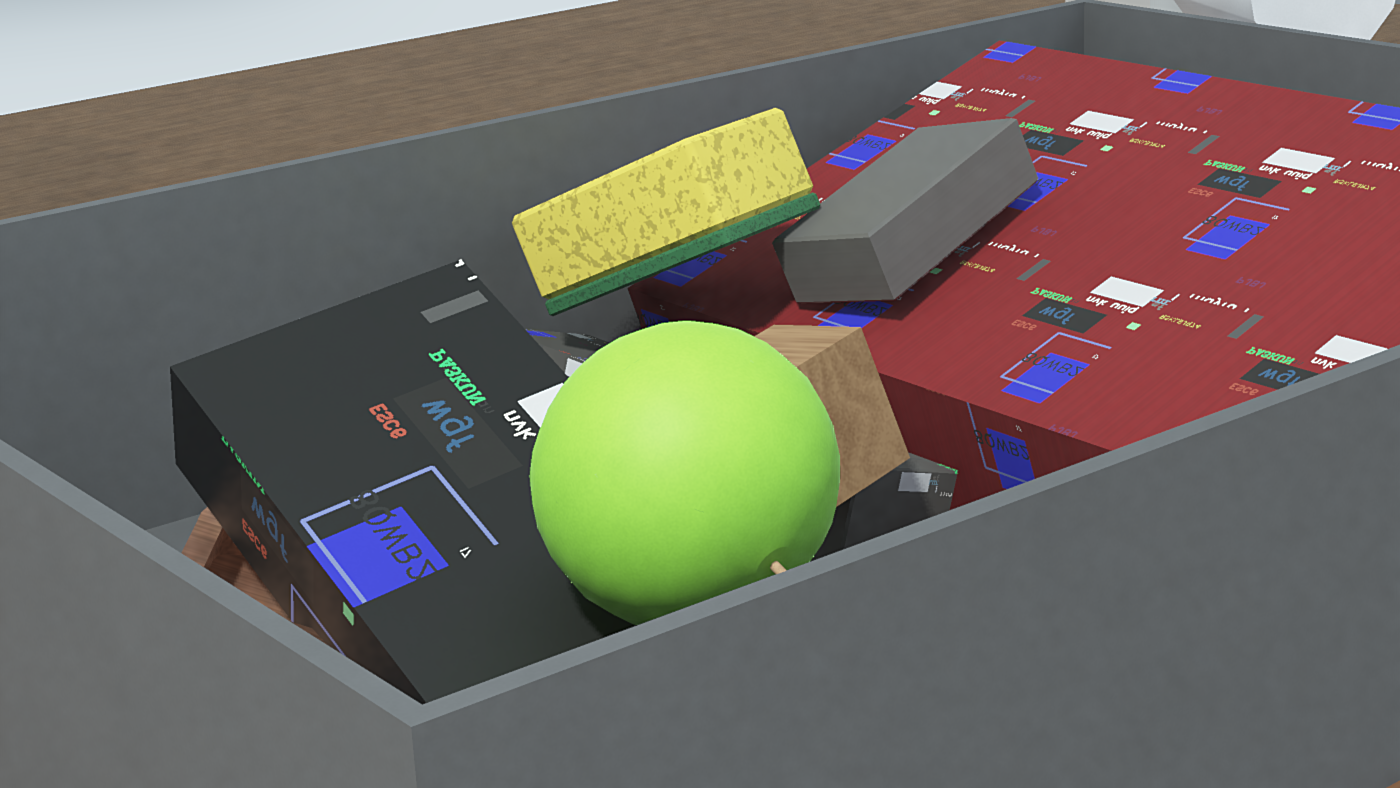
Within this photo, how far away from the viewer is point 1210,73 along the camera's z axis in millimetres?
998

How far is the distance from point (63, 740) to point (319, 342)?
0.139 m

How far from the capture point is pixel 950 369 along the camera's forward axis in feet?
2.476

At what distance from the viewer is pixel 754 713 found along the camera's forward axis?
461 millimetres

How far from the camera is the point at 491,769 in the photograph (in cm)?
42.3

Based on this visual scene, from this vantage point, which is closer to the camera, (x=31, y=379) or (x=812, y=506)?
(x=812, y=506)

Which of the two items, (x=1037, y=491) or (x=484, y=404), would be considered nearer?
(x=1037, y=491)

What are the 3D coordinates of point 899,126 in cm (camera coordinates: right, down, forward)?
(7.8, -10.5, 91.9)

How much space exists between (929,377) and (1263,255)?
0.116m

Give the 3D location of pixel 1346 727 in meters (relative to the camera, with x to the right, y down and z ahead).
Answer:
(0.164, 0.085, 0.594)

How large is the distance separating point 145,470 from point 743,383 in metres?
0.333

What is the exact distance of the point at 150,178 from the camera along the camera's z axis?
4648 mm

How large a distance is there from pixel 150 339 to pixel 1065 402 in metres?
0.310

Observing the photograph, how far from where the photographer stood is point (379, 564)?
1.937 feet

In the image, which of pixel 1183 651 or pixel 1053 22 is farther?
pixel 1053 22

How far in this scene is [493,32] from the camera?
5993 mm

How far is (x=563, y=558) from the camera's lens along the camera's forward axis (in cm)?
55.7
